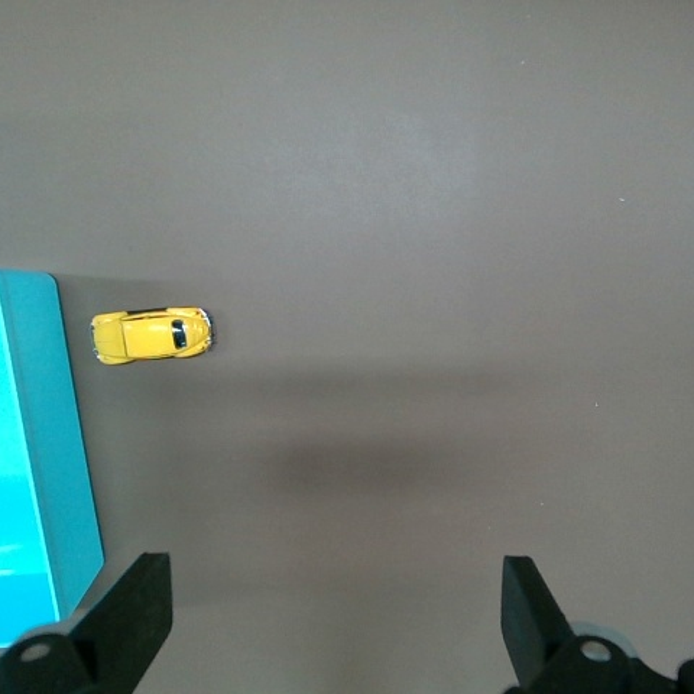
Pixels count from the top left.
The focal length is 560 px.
The width of the yellow car at column 152, row 333 is 4 cm.
The object referred to as the yellow car at column 152, row 333 is roughly 11 cm long.
In this image, the depth of the tray at column 44, row 434 is roughly 46 cm.
